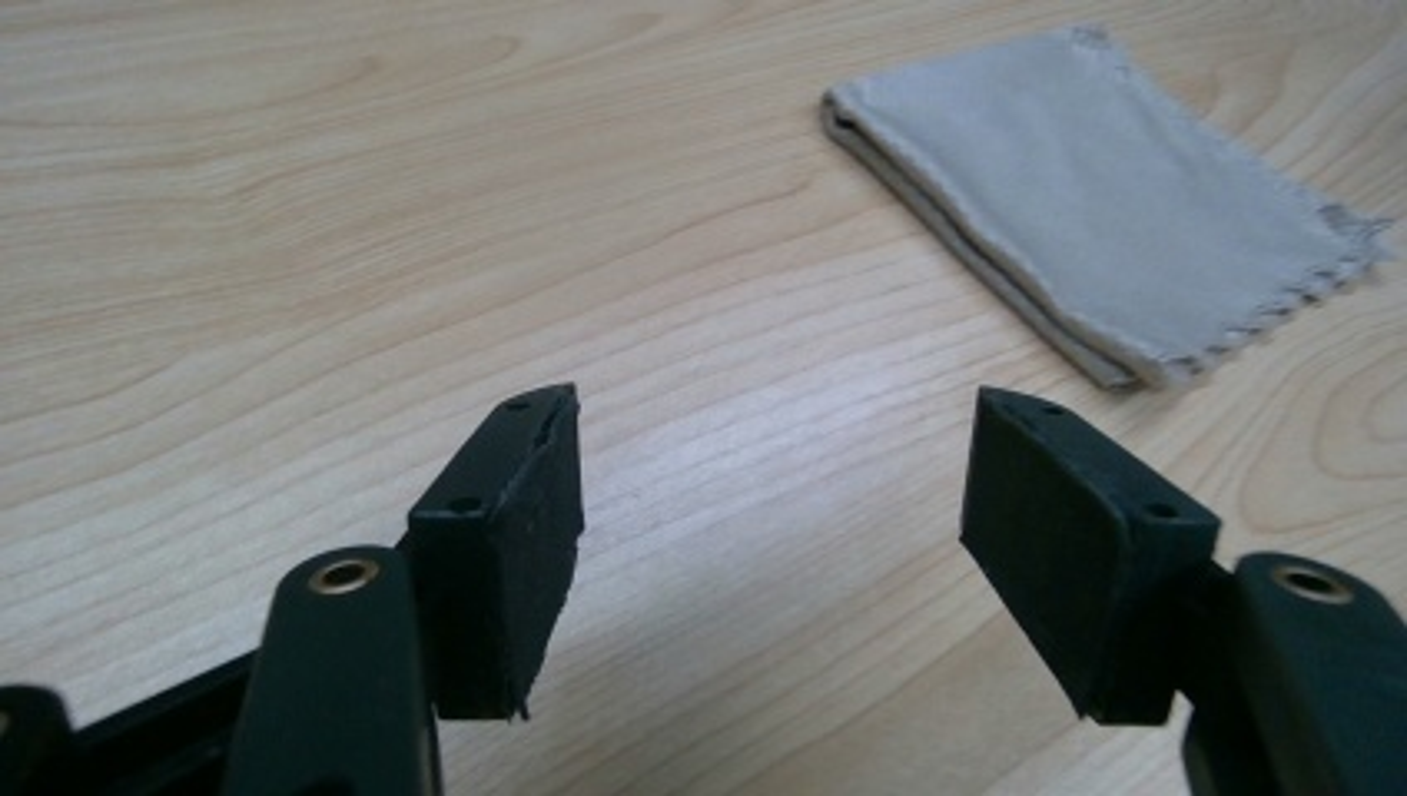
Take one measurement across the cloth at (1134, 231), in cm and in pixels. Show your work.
True span ≈ 13.5 cm
Edge pixels: (893, 69), (1276, 326)
Span in pixels = √((1276 − 893)² + (326 − 69)²) = 461 px
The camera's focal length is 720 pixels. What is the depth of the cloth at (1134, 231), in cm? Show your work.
Depth = focal length × true span ÷ span in pixels = 720 × 13.5 ÷ 461 = 21.1 cm
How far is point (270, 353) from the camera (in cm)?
14.8
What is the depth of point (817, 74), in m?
0.236
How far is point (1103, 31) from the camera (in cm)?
27.3
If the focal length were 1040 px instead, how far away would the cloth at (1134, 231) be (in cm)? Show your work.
Depth = focal length × true span ÷ span in pixels = 1040 × 13.5 ÷ 461 = 30.5 cm
